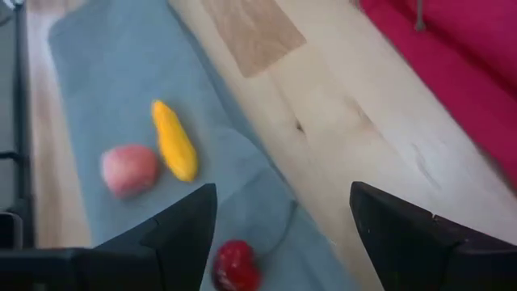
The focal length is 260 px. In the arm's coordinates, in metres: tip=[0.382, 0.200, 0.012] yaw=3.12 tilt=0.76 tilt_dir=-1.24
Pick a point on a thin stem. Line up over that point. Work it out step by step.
Thin stem: at (284, 232)
Where the gripper would land: (294, 198)
Offset right in the picture ≈ -0.005 m
Offset up in the picture ≈ -0.015 m
Picture right, in the arm's axes = (cos(yaw), sin(yaw)) = (cos(3.12), sin(3.12)) = (-1.000, 0.022)
Picture up, in the arm's axes = (-sin(yaw), cos(yaw)) = (-0.022, -1.000)
Move = offset right × picture right + offset up × picture up = -0.005 × (-1.000, 0.022) + (-0.015) × (-0.022, -1.000) = (0.005, 0.015) m
Goal = tip + move = (0.382, 0.200) + (0.005, 0.015) = (0.387, 0.215) m
Distance to move = √(0.005² + 0.015²) = 0.016 m
Lined up already (within 0.02 m)? 0.016 < 0.02, so yes
